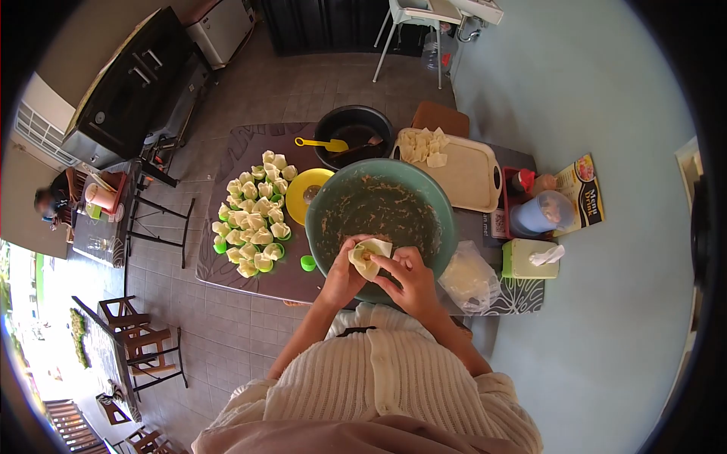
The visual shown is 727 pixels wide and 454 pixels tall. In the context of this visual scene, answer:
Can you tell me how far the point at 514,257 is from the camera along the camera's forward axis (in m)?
0.565

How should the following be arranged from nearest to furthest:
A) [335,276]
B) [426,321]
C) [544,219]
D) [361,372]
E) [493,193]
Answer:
[361,372] → [426,321] → [335,276] → [544,219] → [493,193]

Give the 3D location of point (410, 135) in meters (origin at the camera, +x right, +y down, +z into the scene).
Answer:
(0.182, -0.319, 0.690)

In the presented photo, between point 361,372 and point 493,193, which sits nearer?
point 361,372

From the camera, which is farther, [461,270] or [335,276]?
[461,270]

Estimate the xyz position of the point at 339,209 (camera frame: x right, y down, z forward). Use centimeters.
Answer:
(-4.0, -6.9, 65.3)

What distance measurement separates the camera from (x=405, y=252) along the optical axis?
331mm

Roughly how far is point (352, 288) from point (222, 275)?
19.56 inches

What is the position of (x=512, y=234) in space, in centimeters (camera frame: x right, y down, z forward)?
(50.2, 0.3, 61.8)

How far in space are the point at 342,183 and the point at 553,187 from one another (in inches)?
25.37

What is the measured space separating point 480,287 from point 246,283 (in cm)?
65.8

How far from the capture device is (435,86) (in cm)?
164.4

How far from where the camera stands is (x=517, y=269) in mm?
558

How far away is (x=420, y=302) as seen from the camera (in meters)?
0.318

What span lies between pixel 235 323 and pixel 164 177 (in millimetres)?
1398

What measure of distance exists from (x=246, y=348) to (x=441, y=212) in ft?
4.789

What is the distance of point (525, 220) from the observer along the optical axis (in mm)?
569

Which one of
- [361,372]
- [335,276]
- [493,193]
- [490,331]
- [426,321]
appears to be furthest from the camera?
[490,331]

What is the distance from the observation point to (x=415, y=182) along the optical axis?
0.586m

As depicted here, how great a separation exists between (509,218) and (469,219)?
142 millimetres

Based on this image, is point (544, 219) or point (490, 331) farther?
point (490, 331)

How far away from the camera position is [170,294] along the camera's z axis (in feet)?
4.529

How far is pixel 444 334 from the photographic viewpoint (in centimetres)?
33.1
